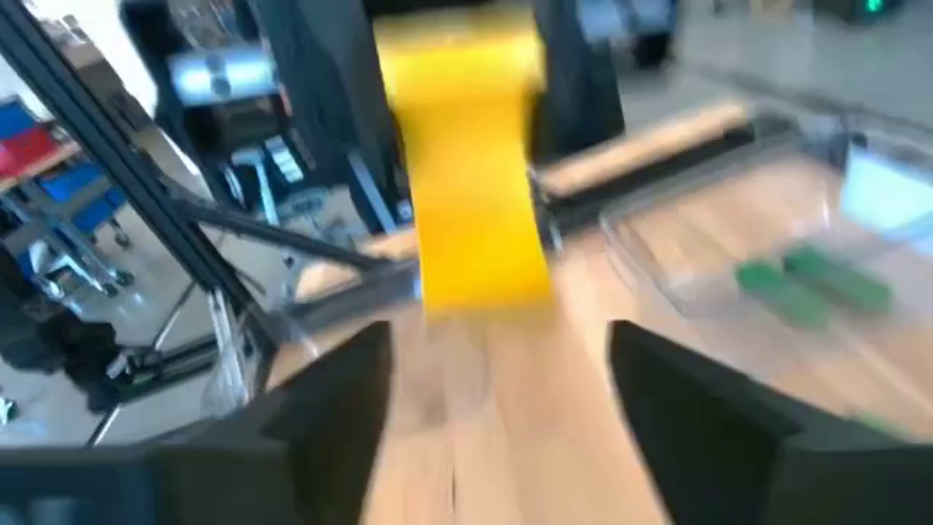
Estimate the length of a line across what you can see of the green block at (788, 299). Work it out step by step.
Real size ~ 8.9 cm
Edge pixels: (738, 265), (826, 325)
Size in the image = sqrt((826 - 738)**2 + (325 - 265)**2) = 107 px
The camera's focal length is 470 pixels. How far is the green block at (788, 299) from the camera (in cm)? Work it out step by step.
Depth = focal length * real size / size in the image = 470 * 8.9 / 107 = 39.1 cm
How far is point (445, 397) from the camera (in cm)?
44.7
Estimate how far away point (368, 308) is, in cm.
60.1
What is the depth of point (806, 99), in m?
2.175
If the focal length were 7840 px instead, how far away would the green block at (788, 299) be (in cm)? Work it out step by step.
Depth = focal length * real size / size in the image = 7840 * 8.9 / 107 = 652.1 cm
